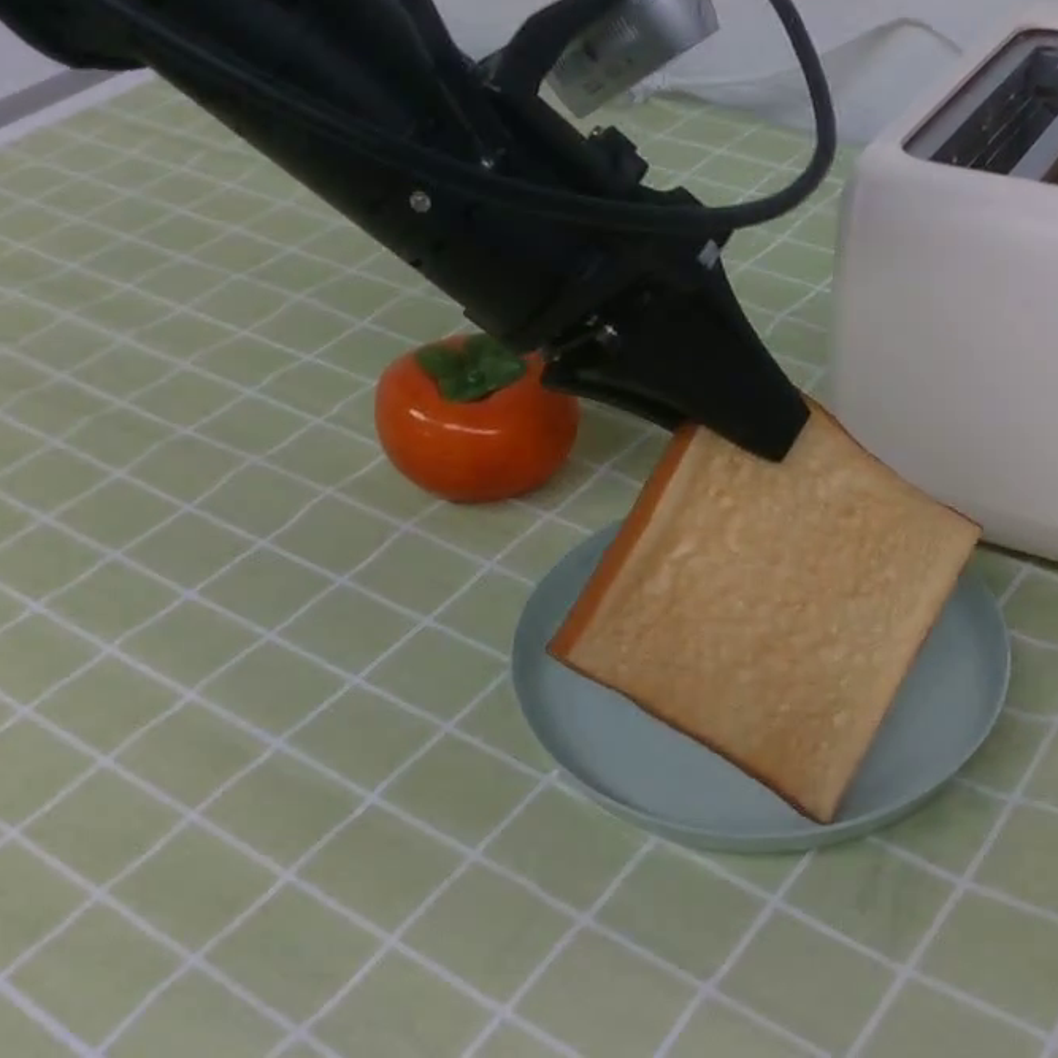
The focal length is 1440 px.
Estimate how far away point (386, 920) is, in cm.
48.0
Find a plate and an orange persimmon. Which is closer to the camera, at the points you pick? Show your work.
Plate: pixel (640, 766), depth ≈ 52.2 cm
Orange persimmon: pixel (478, 429), depth ≈ 61.9 cm
Compare the depths: 52.2 < 61.9
Closer to the camera: plate
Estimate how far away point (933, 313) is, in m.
0.54
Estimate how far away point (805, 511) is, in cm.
47.1
